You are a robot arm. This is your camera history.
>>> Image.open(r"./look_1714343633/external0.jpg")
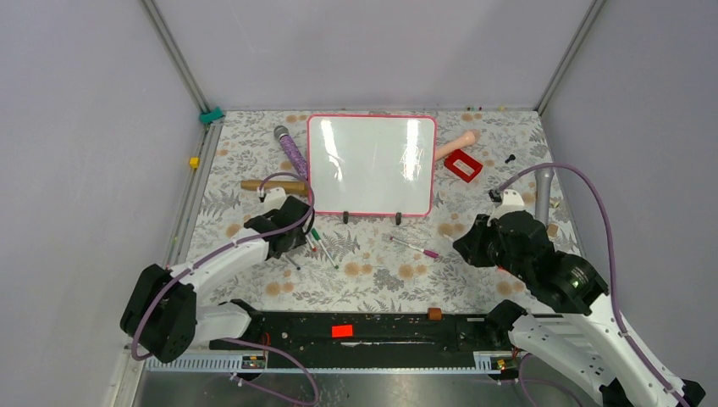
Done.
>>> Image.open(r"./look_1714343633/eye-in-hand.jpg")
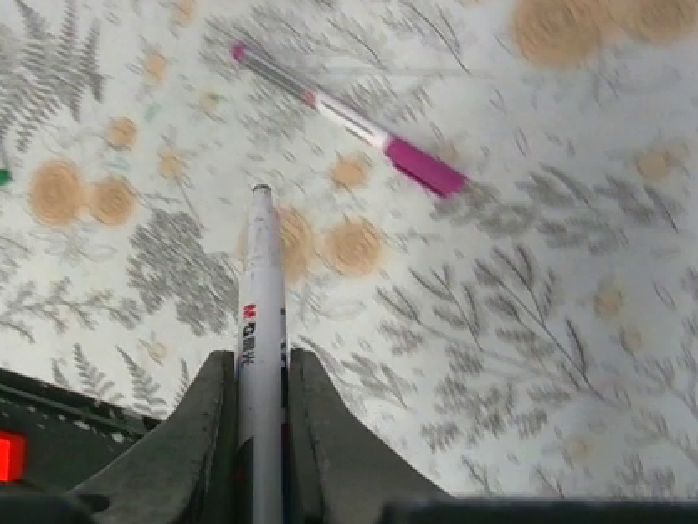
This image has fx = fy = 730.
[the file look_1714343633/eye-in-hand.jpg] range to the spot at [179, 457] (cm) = 8.9
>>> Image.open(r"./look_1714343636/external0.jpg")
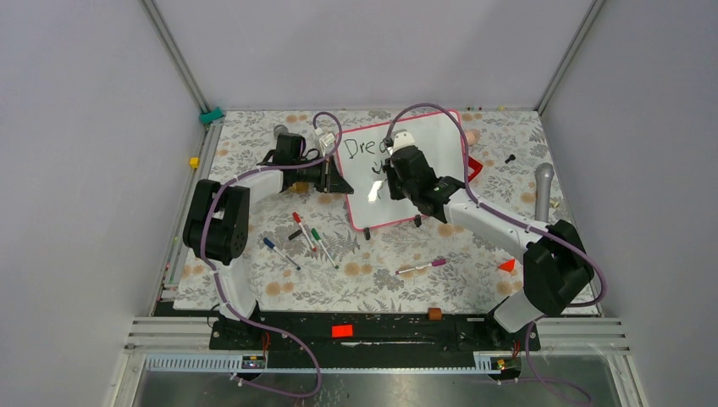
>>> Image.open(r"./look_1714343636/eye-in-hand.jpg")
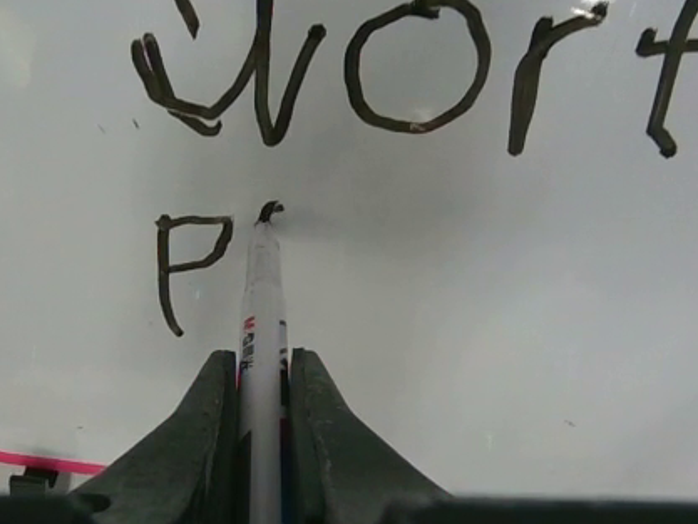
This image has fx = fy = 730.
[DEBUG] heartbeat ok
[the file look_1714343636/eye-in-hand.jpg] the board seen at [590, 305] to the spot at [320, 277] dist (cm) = 7.3
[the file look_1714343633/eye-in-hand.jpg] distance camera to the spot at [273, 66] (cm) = 37.6
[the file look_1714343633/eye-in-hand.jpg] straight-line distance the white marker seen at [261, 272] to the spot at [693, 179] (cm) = 24.2
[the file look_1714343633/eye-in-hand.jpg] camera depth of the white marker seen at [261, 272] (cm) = 15.3
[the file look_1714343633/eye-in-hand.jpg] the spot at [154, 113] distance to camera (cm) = 40.2
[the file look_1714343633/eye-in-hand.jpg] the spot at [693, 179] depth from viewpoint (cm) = 32.7
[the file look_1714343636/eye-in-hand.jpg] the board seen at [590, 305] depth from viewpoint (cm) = 20.2
